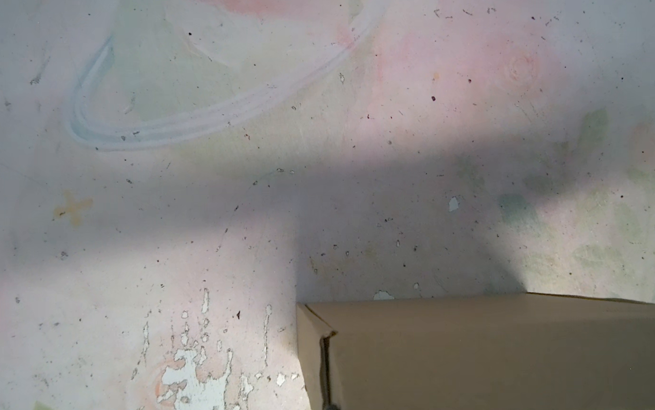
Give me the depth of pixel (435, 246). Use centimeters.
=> 26.7 cm
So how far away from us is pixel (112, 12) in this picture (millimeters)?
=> 255 mm
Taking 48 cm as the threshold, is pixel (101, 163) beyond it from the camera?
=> No
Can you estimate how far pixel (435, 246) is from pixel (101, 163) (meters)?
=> 0.261 m
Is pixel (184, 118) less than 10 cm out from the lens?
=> No
